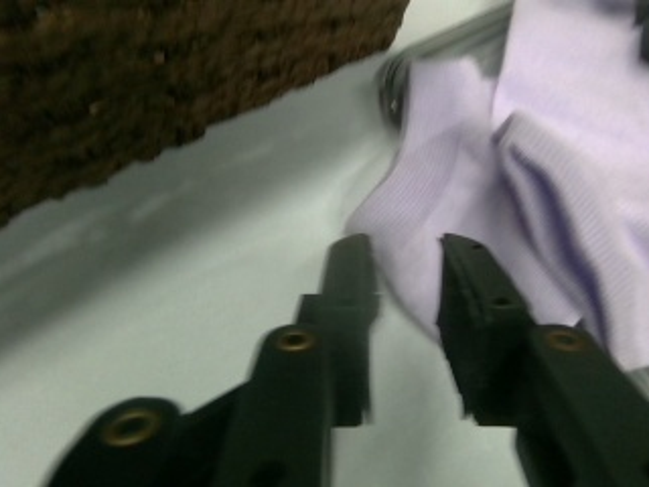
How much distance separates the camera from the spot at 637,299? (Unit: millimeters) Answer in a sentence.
The range from the camera to the spot at 637,299 is 99 mm.
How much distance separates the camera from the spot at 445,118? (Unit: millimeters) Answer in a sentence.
The range from the camera to the spot at 445,118 is 124 mm.
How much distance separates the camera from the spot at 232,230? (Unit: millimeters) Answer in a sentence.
The range from the camera to the spot at 232,230 is 126 mm.
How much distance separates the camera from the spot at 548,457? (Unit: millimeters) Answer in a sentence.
The range from the camera to the spot at 548,457 is 59 mm.
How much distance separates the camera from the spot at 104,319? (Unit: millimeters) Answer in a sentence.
The range from the camera to the spot at 104,319 is 113 mm.
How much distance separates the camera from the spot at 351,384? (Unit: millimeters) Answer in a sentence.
The range from the camera to the spot at 351,384 is 72 mm.
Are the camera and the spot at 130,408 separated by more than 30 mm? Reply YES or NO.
YES.
